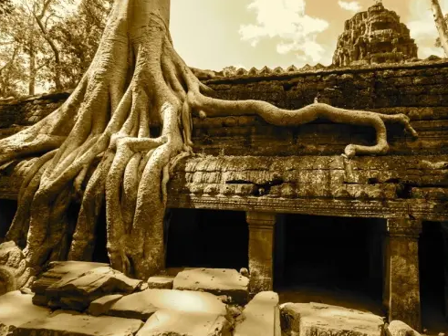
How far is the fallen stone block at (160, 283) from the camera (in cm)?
259.8
